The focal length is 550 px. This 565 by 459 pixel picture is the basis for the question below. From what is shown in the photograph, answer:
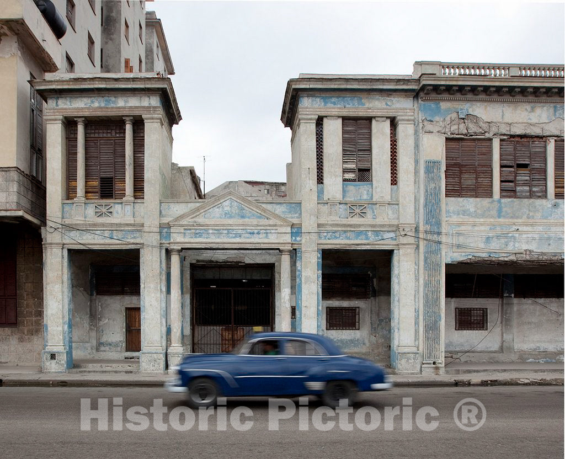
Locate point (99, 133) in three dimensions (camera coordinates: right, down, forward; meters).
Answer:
(-5.76, -3.03, 17.30)

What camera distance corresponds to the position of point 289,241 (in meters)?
16.7

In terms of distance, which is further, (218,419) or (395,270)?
(395,270)

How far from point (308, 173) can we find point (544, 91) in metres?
7.63

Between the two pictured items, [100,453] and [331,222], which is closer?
[100,453]

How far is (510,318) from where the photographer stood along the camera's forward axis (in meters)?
19.2

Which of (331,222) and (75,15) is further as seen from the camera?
(75,15)

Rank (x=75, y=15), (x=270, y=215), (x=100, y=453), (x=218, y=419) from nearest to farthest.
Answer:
(x=100, y=453) → (x=218, y=419) → (x=270, y=215) → (x=75, y=15)

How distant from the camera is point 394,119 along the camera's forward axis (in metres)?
17.2

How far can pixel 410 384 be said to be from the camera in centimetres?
1497

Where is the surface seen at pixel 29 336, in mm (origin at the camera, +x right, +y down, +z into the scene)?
(-8309, 3506, 18078)

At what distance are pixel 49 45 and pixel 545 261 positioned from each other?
17.3 meters

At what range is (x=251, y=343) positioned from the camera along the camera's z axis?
10.7 m

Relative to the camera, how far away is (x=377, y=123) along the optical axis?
1712cm

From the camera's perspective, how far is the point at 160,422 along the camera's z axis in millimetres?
9344

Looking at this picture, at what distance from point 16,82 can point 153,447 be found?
1296 cm

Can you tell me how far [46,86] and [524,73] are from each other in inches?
573

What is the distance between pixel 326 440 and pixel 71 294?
11.3 m

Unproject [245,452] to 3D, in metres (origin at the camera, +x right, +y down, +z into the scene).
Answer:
(-0.51, 3.10, 7.64)

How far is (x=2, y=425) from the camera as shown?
9211 mm

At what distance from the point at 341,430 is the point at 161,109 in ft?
37.9

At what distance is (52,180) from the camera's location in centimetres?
1683

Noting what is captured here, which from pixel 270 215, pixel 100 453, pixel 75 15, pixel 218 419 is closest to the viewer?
pixel 100 453
